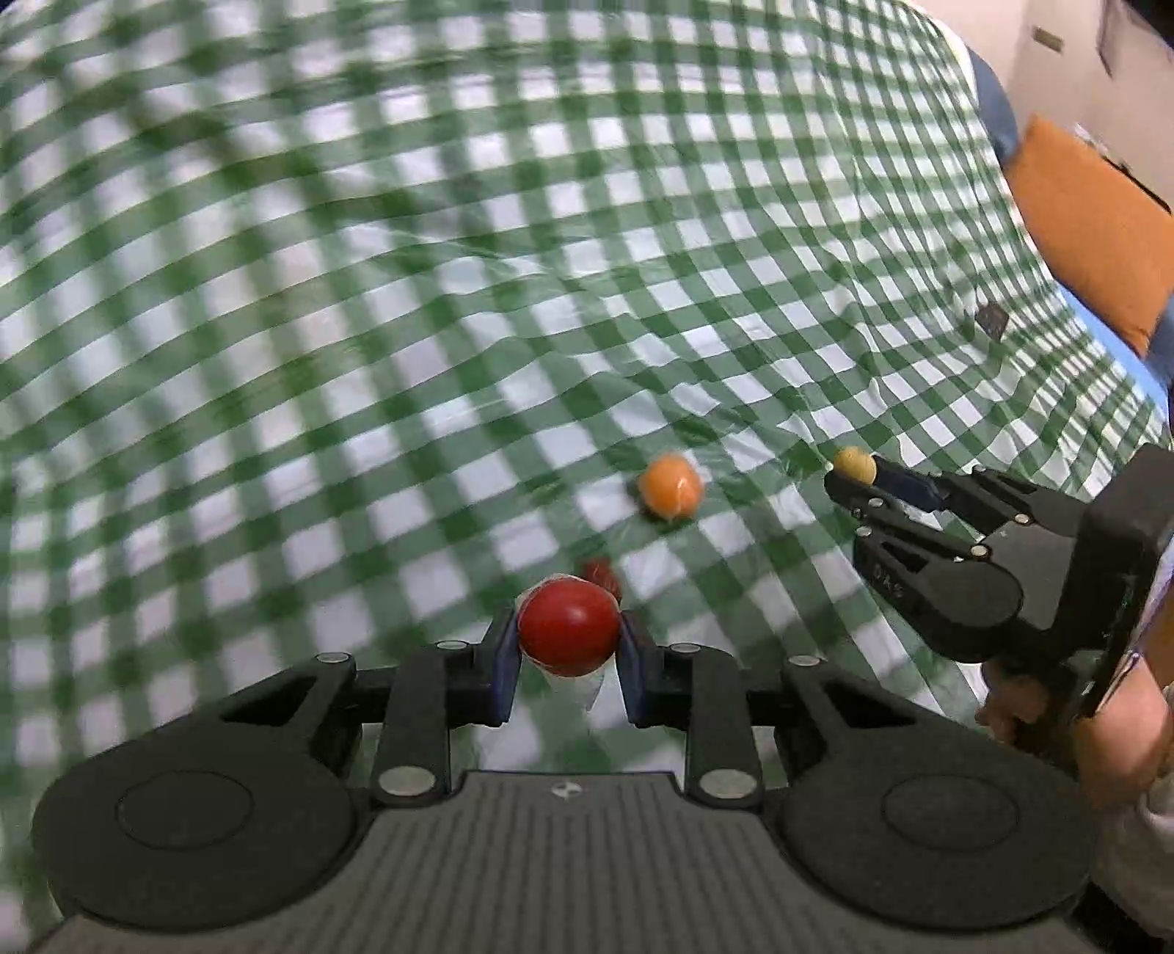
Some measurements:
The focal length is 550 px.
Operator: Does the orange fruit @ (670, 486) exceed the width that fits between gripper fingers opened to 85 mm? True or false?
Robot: False
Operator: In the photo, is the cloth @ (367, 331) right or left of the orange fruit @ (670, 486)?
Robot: left
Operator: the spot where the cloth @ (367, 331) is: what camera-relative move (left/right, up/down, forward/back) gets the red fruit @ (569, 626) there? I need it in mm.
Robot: left 158, up 158, forward 258
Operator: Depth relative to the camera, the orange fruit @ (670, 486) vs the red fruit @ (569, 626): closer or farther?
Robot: farther
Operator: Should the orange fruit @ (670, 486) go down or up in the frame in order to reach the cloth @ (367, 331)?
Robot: up
